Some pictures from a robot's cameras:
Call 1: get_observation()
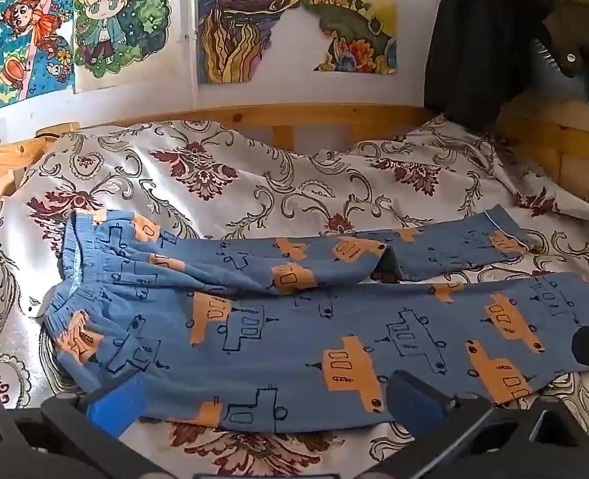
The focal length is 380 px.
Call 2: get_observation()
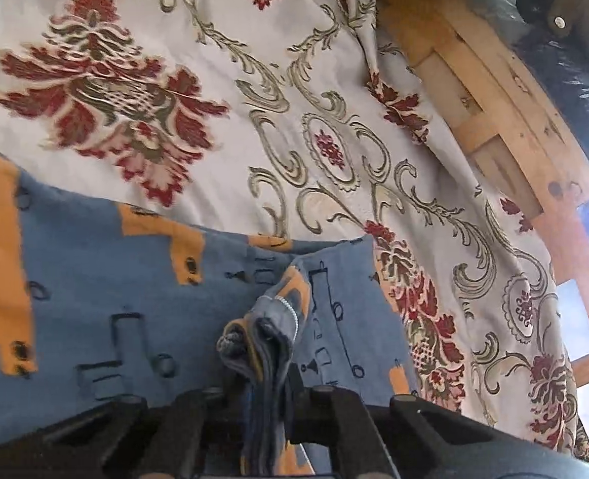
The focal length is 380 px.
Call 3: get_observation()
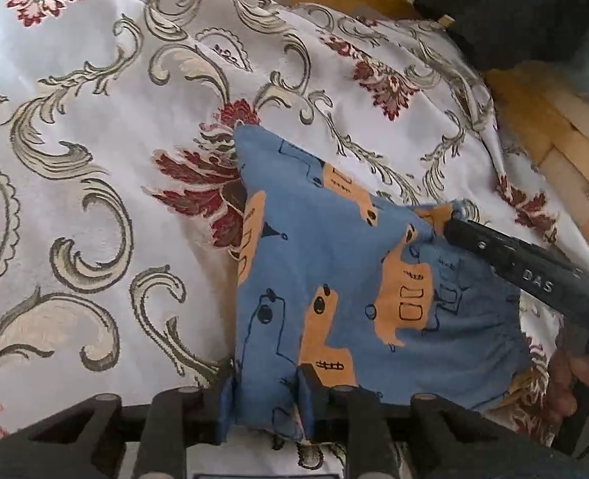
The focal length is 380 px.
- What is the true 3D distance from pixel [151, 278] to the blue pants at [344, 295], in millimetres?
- 101 mm.
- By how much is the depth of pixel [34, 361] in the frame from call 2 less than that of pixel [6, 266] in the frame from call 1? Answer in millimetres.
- 158 mm.
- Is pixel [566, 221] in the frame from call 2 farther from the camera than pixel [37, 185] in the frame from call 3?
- Yes.
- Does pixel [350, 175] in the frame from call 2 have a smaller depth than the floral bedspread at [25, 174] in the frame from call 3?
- No.
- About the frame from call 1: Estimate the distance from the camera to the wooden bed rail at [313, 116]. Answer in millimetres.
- 880 mm.
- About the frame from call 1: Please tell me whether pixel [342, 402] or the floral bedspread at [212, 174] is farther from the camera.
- The floral bedspread at [212, 174].
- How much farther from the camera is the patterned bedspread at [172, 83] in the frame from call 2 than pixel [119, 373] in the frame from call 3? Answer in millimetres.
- 114 mm.
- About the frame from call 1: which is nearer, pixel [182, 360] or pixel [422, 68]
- Pixel [182, 360].
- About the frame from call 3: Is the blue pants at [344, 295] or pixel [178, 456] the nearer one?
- Pixel [178, 456].
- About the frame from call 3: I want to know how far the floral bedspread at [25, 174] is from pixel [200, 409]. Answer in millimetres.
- 177 mm.
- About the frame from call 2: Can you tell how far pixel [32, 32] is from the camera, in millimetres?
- 182 mm.
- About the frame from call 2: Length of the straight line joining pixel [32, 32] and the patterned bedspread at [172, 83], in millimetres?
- 116 mm.
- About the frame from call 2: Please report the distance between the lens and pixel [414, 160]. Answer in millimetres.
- 414 mm.
